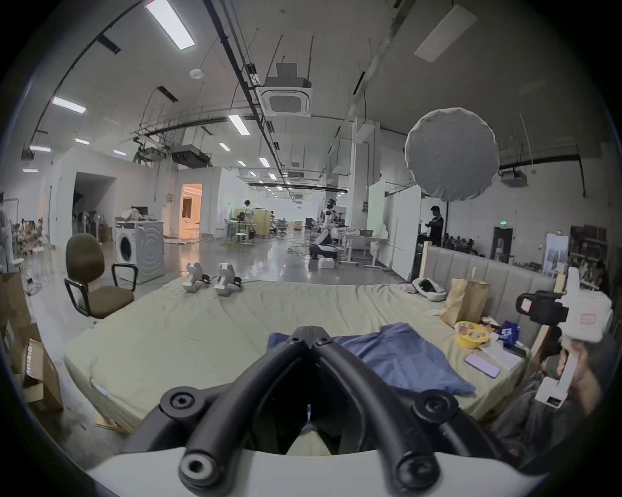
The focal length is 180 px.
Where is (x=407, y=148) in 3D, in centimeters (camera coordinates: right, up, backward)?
(78.0, 81.7, -121.6)

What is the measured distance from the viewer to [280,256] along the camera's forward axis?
482.1cm

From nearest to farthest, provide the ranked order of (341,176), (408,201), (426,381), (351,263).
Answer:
(426,381) → (408,201) → (351,263) → (341,176)

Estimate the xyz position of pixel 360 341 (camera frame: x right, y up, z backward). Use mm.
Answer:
(193, -362, -648)

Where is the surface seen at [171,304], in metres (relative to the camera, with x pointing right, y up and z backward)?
(-0.718, -0.285, -0.744)

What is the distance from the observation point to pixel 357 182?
6.261 m

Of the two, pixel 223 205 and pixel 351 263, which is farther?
pixel 223 205

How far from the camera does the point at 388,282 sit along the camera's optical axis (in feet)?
10.260

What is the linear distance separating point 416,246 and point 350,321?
264.9 centimetres

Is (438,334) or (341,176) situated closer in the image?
(438,334)

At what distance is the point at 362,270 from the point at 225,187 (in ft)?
21.084

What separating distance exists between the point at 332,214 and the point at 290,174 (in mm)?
4514

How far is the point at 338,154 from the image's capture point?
7398 mm

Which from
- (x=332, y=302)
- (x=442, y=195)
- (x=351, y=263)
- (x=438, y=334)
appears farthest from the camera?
(x=351, y=263)

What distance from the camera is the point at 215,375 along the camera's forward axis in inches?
16.06

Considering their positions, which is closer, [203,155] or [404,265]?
[404,265]

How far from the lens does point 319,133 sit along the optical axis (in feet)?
23.258

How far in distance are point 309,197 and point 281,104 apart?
5056 mm

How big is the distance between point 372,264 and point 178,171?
8399 millimetres

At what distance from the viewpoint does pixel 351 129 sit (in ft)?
20.694

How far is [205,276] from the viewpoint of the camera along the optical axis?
110.4 cm

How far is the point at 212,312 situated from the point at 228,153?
8.549m

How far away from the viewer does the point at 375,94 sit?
13.437 feet
